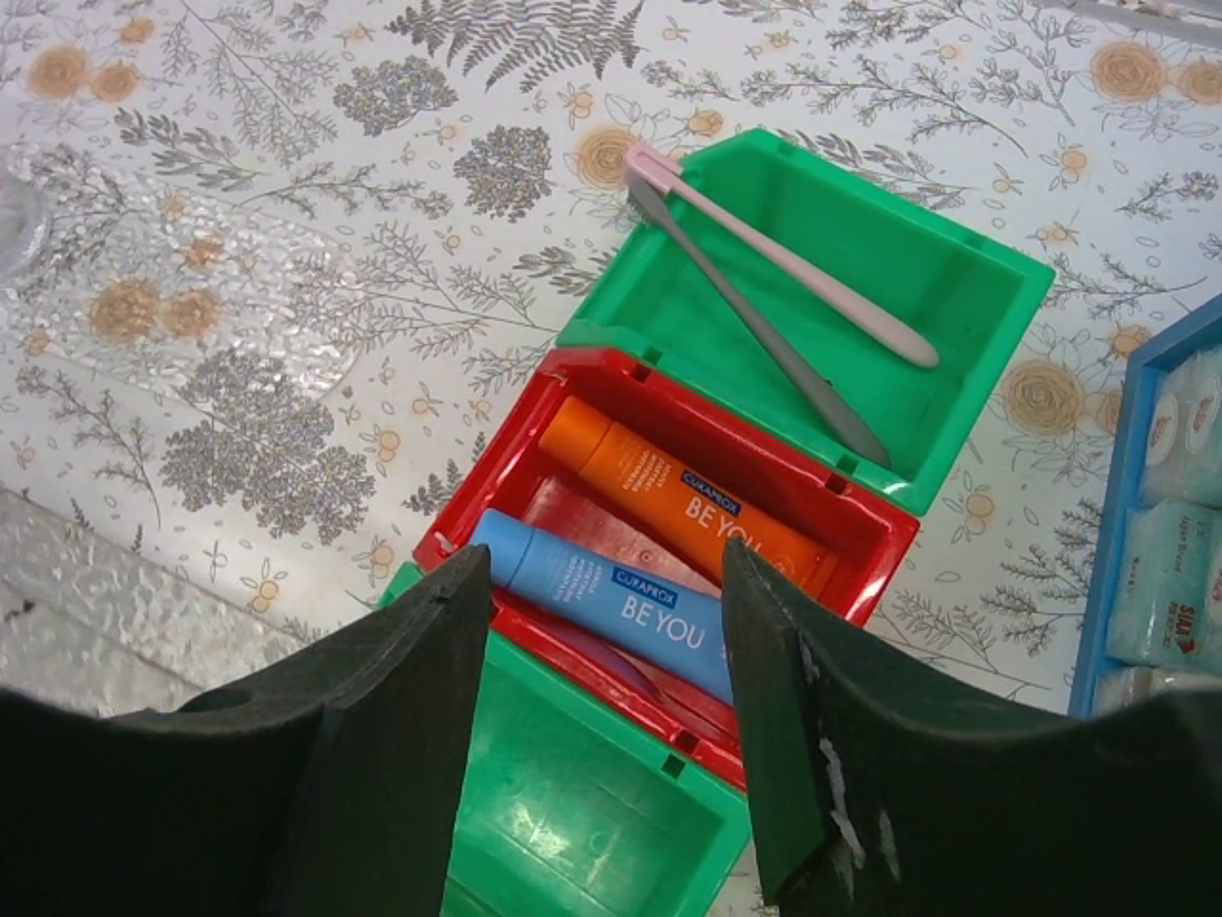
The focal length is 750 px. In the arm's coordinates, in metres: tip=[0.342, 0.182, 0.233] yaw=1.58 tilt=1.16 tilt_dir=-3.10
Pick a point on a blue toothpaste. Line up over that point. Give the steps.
Blue toothpaste: at (655, 619)
Going straight down, the gripper lands at: (643, 628)
Error right in the image ≈ 0.005 m
Error up in the image ≈ 0.004 m
Image right, in the arm's axes = (cos(yaw), sin(yaw)) = (cos(1.58), sin(1.58)) = (-0.009, 1.000)
Image up, in the arm's axes = (-sin(yaw), cos(yaw)) = (-1.000, -0.009)
Move = error right × image right + error up × image up = 0.005 × (-0.009, 1.000) + 0.004 × (-1.000, -0.009) = (-0.004, 0.005) m
New position = tip + move = (0.342, 0.182) + (-0.004, 0.005) = (0.338, 0.187) m
Distance to move = √((-0.004)² + 0.005²) = 0.006 m
Lined up already (within 0.02 m)? 0.006 < 0.02, so yes
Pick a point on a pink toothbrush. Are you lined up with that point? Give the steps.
Pink toothbrush: at (659, 170)
Going straight down, the gripper lands at: (643, 628)
Error right in the image ≈ 0.010 m
Error up in the image ≈ 0.210 m
Image right, in the arm's axes = (cos(yaw), sin(yaw)) = (cos(1.58), sin(1.58)) = (-0.009, 1.000)
Image up, in the arm's axes = (-sin(yaw), cos(yaw)) = (-1.000, -0.009)
Move = error right × image right + error up × image up = 0.010 × (-0.009, 1.000) + 0.210 × (-1.000, -0.009) = (-0.210, 0.008) m
New position = tip + move = (0.342, 0.182) + (-0.210, 0.008) = (0.132, 0.190) m
Distance to move = √((-0.210)² + 0.008²) = 0.210 m
Lined up (within 0.02 m)? 0.210 ≥ 0.02, so no
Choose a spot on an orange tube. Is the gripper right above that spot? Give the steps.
Orange tube: at (684, 507)
Going straight down, the gripper lands at: (643, 628)
Error right in the image ≈ 0.017 m
Error up in the image ≈ 0.052 m
Image right, in the arm's axes = (cos(yaw), sin(yaw)) = (cos(1.58), sin(1.58)) = (-0.009, 1.000)
Image up, in the arm's axes = (-sin(yaw), cos(yaw)) = (-1.000, -0.009)
Move = error right × image right + error up × image up = 0.017 × (-0.009, 1.000) + 0.052 × (-1.000, -0.009) = (-0.052, 0.017) m
New position = tip + move = (0.342, 0.182) + (-0.052, 0.017) = (0.290, 0.199) m
Distance to move = √((-0.052)² + 0.017²) = 0.055 m
Lined up (within 0.02 m)? 0.055 ≥ 0.02, so no
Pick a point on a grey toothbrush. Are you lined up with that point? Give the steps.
Grey toothbrush: at (816, 390)
Going straight down, the gripper lands at: (643, 628)
Error right in the image ≈ 0.082 m
Error up in the image ≈ 0.110 m
Image right, in the arm's axes = (cos(yaw), sin(yaw)) = (cos(1.58), sin(1.58)) = (-0.009, 1.000)
Image up, in the arm's axes = (-sin(yaw), cos(yaw)) = (-1.000, -0.009)
Move = error right × image right + error up × image up = 0.082 × (-0.009, 1.000) + 0.110 × (-1.000, -0.009) = (-0.111, 0.081) m
New position = tip + move = (0.342, 0.182) + (-0.111, 0.081) = (0.231, 0.263) m
Distance to move = √((-0.111)² + 0.081²) = 0.137 m
Lined up (within 0.02 m)? 0.137 ≥ 0.02, so no
